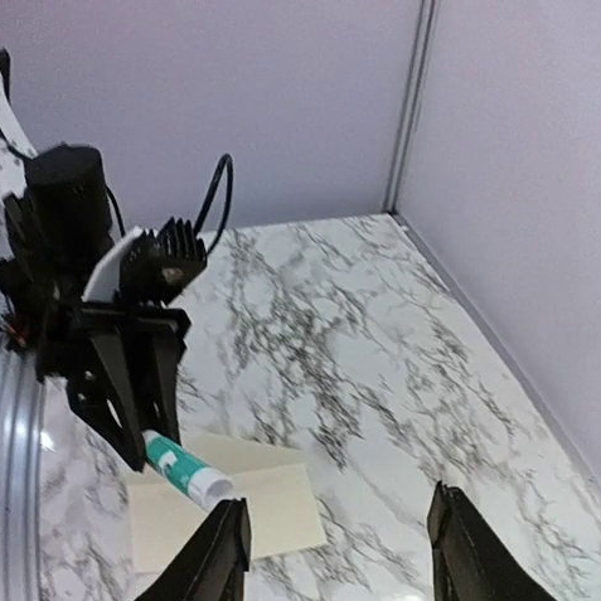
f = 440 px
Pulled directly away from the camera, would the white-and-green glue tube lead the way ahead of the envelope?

No

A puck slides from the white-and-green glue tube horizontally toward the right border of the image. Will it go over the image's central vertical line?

Yes

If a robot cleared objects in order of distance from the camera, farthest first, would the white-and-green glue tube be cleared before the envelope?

No

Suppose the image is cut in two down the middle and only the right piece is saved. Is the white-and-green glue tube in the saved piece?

No

